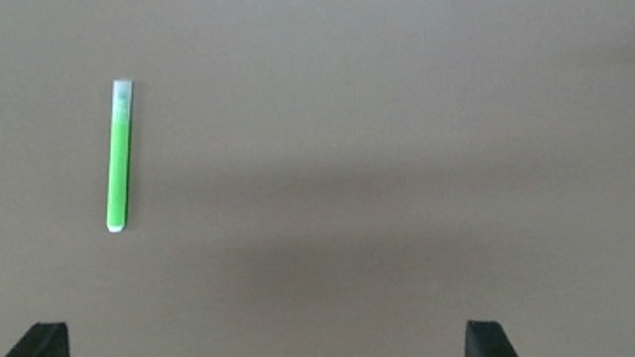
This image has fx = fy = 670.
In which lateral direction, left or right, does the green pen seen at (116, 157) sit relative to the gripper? left
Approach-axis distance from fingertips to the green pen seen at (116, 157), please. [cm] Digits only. 41.2
